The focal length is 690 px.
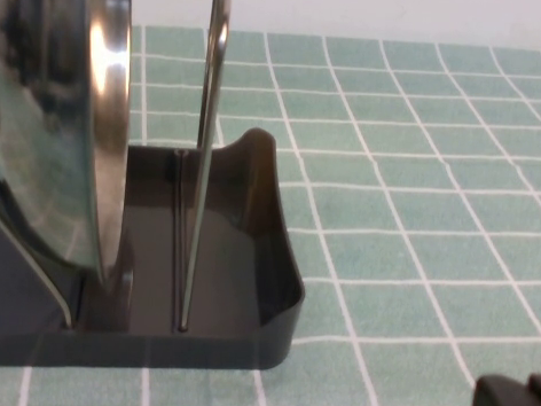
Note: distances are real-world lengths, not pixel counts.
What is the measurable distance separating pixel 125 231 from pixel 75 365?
0.318 ft

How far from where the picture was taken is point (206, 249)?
0.384 metres

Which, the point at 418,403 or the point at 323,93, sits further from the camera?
the point at 323,93

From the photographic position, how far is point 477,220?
45.4 centimetres

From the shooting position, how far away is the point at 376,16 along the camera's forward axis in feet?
2.141

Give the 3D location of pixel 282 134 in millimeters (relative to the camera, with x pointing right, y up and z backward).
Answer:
(9, 49, -503)

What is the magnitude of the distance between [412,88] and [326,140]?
12.8 cm

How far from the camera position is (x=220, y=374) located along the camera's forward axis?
31.7 cm

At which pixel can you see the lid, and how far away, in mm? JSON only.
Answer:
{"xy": [54, 99], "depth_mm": 205}

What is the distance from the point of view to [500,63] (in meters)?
0.663

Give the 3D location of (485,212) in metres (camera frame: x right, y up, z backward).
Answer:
(0.141, -0.007, -0.464)

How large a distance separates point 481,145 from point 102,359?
348mm

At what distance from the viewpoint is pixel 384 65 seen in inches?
24.43

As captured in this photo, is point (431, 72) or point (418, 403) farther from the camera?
point (431, 72)

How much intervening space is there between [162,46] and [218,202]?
220mm

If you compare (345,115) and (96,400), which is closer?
(96,400)

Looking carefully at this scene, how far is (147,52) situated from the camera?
1.879 feet

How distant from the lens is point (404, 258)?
409 mm
